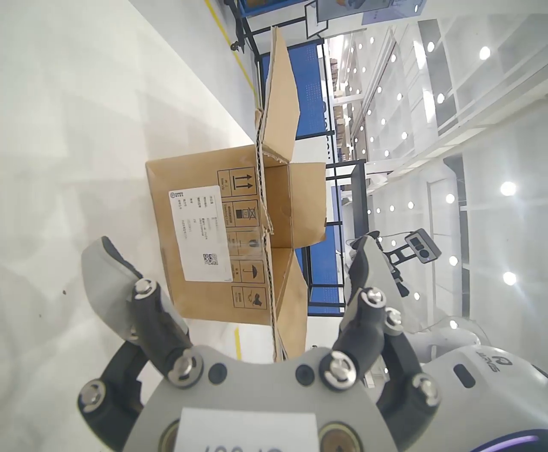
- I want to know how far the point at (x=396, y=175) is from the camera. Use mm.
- 5130 mm, roughly.
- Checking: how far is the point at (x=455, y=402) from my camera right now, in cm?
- It's 34.1 cm away.
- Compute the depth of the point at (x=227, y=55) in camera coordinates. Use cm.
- 221.3 cm or so.
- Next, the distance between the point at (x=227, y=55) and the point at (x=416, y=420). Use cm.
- Estimated: 298.3 cm.
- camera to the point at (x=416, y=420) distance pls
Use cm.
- Roughly 5.4 cm from the viewpoint.
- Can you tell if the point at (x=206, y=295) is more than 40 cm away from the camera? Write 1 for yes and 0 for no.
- 0
